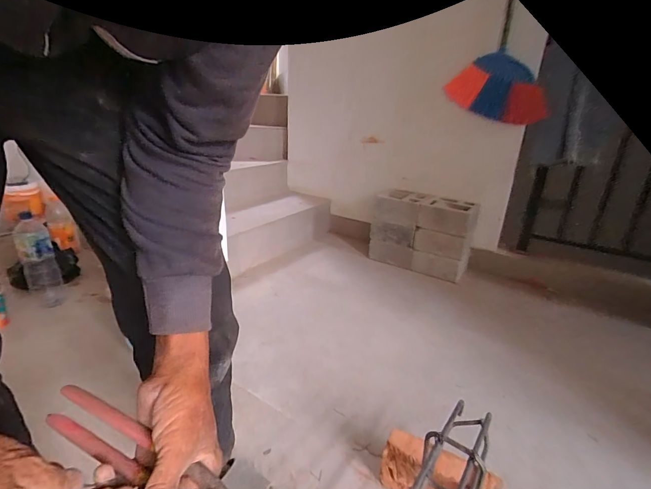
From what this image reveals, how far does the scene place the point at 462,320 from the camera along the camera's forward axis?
46.99 inches

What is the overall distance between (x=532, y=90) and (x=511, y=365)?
84.6 centimetres

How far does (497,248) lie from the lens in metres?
1.430

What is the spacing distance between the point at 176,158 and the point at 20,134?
0.491ft

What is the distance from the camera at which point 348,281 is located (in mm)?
1398

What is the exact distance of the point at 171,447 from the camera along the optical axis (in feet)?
0.886

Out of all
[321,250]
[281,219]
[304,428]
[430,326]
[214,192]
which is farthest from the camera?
[281,219]

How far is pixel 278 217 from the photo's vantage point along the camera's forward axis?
68.31 inches

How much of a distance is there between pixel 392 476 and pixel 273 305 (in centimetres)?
69.5

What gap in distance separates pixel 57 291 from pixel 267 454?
0.883 metres

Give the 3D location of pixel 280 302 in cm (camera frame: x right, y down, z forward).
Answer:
(-16.2, 20.8, 122.7)

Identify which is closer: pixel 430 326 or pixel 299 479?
pixel 299 479

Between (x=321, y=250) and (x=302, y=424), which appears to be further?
(x=321, y=250)

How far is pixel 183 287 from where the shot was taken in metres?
0.323

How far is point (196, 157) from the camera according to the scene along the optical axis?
1.086 feet

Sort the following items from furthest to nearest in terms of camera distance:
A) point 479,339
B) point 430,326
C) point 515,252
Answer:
point 515,252, point 430,326, point 479,339

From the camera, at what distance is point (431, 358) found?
1024mm

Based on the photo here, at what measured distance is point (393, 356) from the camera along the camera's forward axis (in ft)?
3.397

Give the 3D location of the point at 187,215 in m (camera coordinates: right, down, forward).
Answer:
(-0.131, -0.027, 0.325)

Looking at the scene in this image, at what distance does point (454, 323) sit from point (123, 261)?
1092 millimetres

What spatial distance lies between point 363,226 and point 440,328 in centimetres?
56.0

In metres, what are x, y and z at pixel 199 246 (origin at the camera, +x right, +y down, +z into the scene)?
(-0.120, 0.002, 0.327)

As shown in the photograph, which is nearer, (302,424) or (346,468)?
(346,468)
